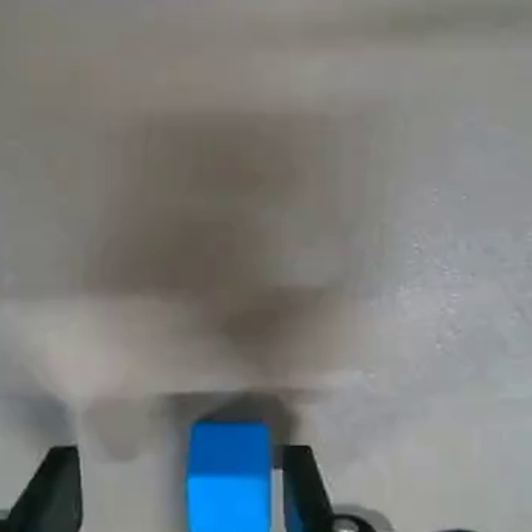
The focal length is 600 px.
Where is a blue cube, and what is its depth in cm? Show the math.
Location: (230, 477)
Edges: (187, 478), (270, 481)
Size in pixels = sqrt((270 - 187)^2 + (481 - 478)^2) = 83 px
True size ≈ 1.8 cm
Depth = focal length * true size / size in pixels = 600 * 1.8 / 83 = 13.0 cm
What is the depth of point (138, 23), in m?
0.119
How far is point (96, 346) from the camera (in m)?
0.146
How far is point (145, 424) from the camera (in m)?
0.154
